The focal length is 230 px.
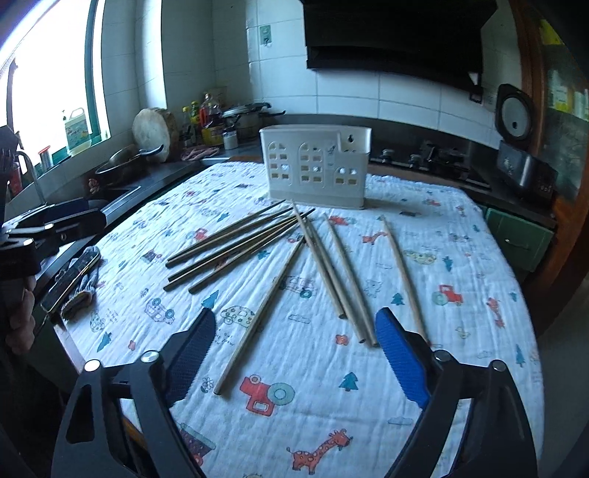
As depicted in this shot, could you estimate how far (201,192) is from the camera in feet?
1.68

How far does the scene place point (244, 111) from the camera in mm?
988

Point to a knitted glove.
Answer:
[83,290]

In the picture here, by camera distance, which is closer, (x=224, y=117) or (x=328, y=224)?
(x=328, y=224)

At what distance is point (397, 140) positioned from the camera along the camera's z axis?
0.98 meters

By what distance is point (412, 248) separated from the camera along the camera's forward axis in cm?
30.0

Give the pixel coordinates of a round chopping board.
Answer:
[152,134]

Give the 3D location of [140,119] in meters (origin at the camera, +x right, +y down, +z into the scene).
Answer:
(-0.744, -0.639, 0.777)

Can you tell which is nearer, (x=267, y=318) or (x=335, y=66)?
(x=267, y=318)

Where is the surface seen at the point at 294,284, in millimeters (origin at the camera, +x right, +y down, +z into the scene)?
(1, 39, 262)

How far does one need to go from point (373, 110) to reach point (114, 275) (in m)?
1.24

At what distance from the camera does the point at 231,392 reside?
0.528 ft

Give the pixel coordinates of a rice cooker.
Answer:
(519, 146)

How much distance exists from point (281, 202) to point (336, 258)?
0.584ft

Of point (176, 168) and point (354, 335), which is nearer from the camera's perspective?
point (354, 335)

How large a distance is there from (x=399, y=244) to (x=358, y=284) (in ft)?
0.35

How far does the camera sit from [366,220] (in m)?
0.37

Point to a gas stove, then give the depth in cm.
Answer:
(416, 159), 69.7 cm

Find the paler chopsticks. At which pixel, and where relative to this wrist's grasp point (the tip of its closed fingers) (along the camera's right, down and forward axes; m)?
[350,273], offset (0.067, -0.009, 0.134)

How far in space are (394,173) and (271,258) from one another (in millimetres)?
501

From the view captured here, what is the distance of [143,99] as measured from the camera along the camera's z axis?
0.85m

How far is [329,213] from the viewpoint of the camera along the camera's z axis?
0.39 metres

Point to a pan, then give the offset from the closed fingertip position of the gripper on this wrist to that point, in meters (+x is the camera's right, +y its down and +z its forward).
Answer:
[122,161], offset (-0.757, -0.427, 0.601)
